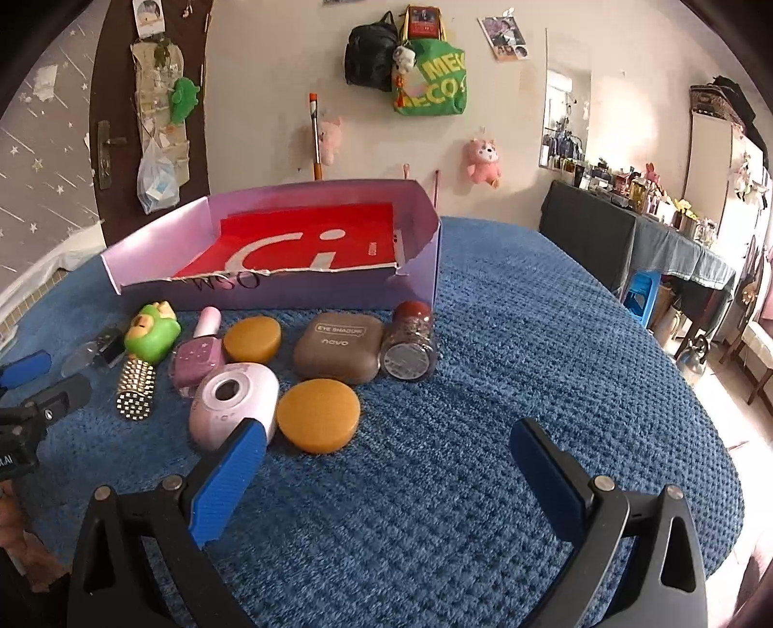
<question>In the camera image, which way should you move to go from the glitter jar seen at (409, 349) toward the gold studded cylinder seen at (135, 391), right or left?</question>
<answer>left</answer>
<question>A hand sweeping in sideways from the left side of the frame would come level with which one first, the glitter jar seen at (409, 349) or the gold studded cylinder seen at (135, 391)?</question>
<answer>the gold studded cylinder</answer>
